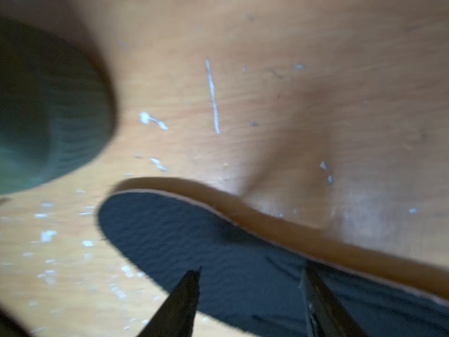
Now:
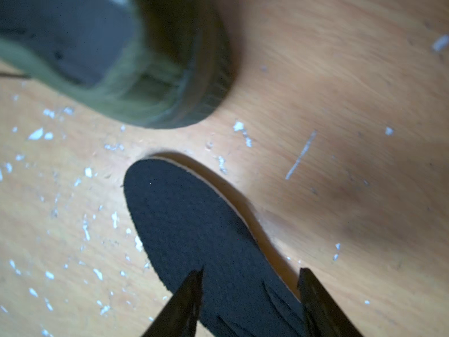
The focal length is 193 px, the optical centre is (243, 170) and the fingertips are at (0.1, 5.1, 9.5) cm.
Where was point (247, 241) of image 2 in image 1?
[225, 226]
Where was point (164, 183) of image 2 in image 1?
[127, 216]
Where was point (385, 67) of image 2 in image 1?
out of view
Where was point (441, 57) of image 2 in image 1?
out of view
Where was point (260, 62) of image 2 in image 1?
[116, 40]
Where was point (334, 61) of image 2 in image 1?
out of view
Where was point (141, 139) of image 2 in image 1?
[96, 190]
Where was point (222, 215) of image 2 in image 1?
[187, 214]
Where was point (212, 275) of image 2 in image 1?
[219, 277]
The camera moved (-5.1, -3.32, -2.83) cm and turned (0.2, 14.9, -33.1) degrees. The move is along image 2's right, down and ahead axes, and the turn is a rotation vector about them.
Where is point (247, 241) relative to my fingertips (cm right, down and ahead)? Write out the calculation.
Match in image 1: (225, 226)
Lens distortion: small
With the camera's turn undone = (225, 226) rotated by (-0.2, -14.9, 33.1) degrees = (144, 196)
Shift in x = 144 - 247 = -103 px
Pixels from centre = 144 - 243 = -99 px
Depth = (focal length · move right - pixels from centre · move ahead) / shift = (193 · (-5.1) - (-99) · (-2.83)) / (-103) = (-984.3 - 280.17) / (-103) = -1264.47 / (-103) = 12.3 cm
Right of the camera ≈ 0.3 cm
Down from the camera ≈ 4.2 cm
From the fingertips = (right, down, depth) - fingertips = (0.3, 4.2, 12.3) - (0.1, 5.1, 9.5) = (0.2, -0.9, 2.8) cm
Between the fingers? no
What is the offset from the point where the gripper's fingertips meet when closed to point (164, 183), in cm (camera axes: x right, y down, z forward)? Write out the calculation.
Match in image 1: (127, 216)
Lens distortion: small
With the camera's turn undone = (127, 216) rotated by (-0.2, -14.9, 33.1) degrees = (37, 123)
Shift in x = 37 - 164 = -127 px
Pixels from centre = 37 - 243 = -206 px
Depth = (focal length · move right - pixels from centre · move ahead) / shift = (193 · (-5.1) - (-206) · (-2.83)) / (-127) = (-984.3 - 582.98) / (-127) = -1567.28 / (-127) = 12.3 cm
Right of the camera = (x - centre x) · depth / focal length = (164 - 243) · 12.3 / 193 = -5.0 cm
Down from the camera = (y - centre y) · depth / focal length = (183 - 170) · 12.3 / 193 = 0.8 cm
From the fingertips = (right, down, depth) - fingertips = (-5.0, 0.8, 12.3) - (0.1, 5.1, 9.5) = (-5.1, -4.3, 2.8) cm
Between the fingers? no
